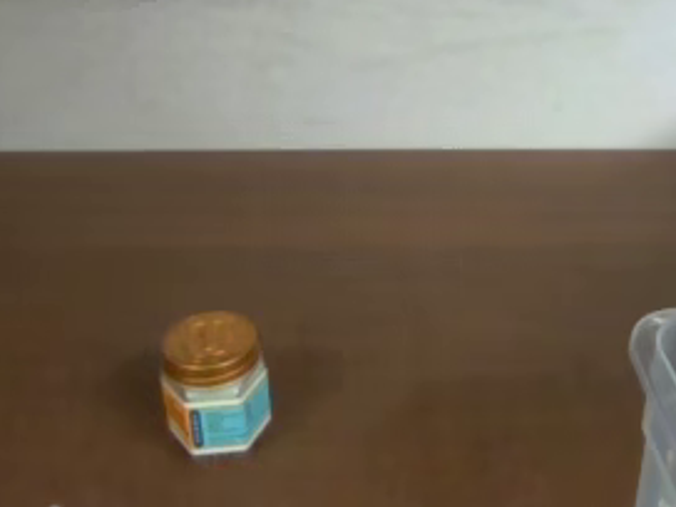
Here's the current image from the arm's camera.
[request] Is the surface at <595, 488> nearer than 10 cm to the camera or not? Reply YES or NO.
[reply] NO
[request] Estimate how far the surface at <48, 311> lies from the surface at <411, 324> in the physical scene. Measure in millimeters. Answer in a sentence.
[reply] The real-world distance between the surface at <411, 324> and the surface at <48, 311> is approximately 198 mm.
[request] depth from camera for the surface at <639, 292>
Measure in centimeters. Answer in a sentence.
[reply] The surface at <639, 292> lies at roughly 45.0 cm from the camera.
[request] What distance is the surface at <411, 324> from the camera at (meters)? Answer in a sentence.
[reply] The depth of the surface at <411, 324> is 0.431 m.
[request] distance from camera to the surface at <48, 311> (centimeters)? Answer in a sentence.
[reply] The camera is separated from the surface at <48, 311> by 45.1 cm.
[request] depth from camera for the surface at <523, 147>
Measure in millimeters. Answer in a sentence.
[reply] The surface at <523, 147> sits 625 mm from the camera.
